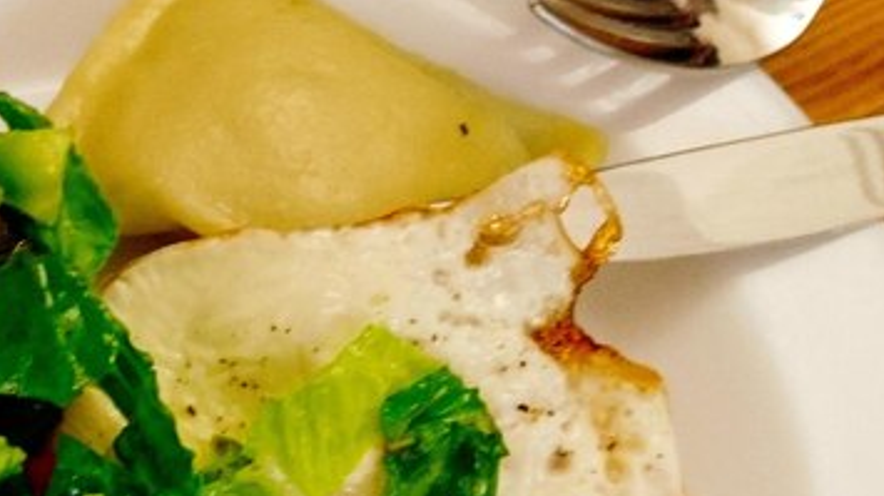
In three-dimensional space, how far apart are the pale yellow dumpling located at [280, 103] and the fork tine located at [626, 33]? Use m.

0.062

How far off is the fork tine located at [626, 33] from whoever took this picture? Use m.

0.400

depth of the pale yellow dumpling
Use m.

0.399

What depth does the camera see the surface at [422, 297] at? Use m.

0.393

